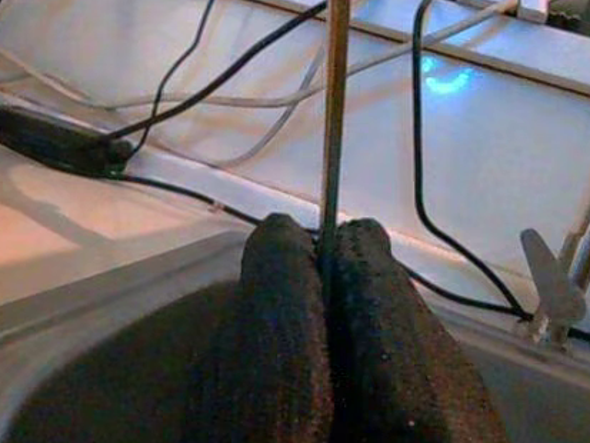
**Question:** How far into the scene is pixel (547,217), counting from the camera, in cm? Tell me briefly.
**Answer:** The distance between the lens and pixel (547,217) is 50.9 cm.

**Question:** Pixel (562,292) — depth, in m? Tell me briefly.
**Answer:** The z-distance from the camera to pixel (562,292) is 0.433 m.

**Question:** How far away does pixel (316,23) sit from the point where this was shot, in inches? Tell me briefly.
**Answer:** The range from the camera to pixel (316,23) is 20.7 in.

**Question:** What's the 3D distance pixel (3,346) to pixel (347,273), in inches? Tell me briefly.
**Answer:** The real-world distance between pixel (3,346) and pixel (347,273) is approximately 6.9 in.

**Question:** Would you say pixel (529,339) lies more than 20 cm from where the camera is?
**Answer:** Yes.

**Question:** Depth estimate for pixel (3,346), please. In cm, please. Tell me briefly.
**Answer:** The range from the camera to pixel (3,346) is 20.6 cm.

